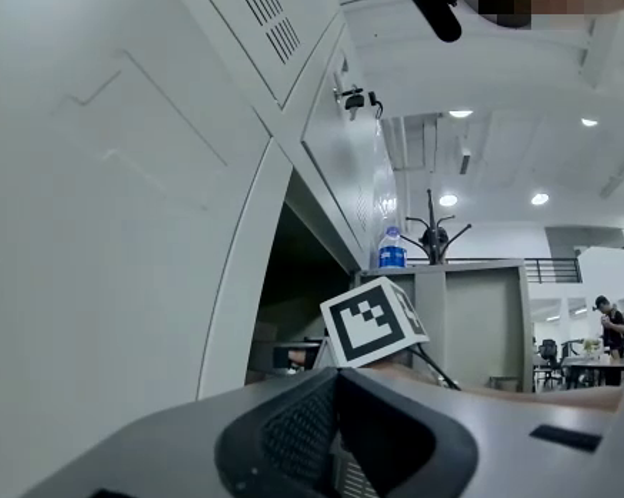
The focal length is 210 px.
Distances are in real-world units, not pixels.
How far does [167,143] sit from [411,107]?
5.012ft

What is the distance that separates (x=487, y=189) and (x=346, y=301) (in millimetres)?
6251

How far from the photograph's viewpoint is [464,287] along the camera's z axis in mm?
256

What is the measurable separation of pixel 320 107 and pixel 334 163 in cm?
6.4

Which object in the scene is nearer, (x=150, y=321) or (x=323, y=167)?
(x=150, y=321)

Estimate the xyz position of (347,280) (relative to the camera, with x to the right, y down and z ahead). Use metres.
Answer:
(0.064, 0.056, 0.380)

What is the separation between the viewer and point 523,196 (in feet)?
13.420

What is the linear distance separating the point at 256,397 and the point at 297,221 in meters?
0.174

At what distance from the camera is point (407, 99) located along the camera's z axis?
3.732 feet

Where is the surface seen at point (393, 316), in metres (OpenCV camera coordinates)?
(0.067, 0.055, 0.165)

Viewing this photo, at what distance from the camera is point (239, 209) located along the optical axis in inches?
4.27

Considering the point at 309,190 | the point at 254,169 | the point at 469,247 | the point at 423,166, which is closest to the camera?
the point at 254,169

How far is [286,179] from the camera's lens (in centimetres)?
15.1

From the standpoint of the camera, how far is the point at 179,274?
7.7cm

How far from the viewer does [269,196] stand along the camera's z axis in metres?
0.133

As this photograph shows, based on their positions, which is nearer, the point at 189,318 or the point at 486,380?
the point at 189,318

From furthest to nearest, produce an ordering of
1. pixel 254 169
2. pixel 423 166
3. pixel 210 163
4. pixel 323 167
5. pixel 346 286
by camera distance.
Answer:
pixel 423 166 > pixel 346 286 > pixel 323 167 > pixel 254 169 > pixel 210 163

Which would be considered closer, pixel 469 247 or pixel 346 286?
pixel 346 286

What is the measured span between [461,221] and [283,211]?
7098 mm

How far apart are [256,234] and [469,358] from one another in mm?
296

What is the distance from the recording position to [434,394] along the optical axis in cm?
6.1

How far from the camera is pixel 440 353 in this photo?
23.6 centimetres

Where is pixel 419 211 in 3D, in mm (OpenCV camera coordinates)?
(3109, -1125, 5844)
